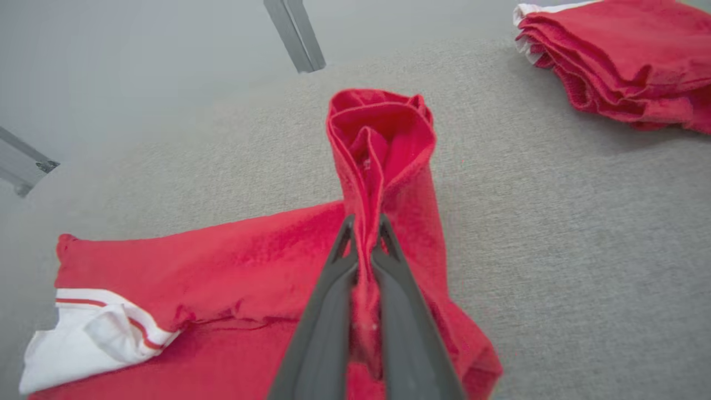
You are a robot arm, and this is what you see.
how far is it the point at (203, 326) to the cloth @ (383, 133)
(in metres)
My estimate is 0.171 m.
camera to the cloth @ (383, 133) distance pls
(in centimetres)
Its depth is about 11.7 cm.
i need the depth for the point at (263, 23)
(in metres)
Approximately 0.585 m.
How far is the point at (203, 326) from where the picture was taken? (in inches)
Close to 7.0 in.
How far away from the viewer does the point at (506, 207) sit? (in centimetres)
The depth is 18.1 cm.
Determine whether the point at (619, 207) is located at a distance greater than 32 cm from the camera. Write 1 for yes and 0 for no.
0
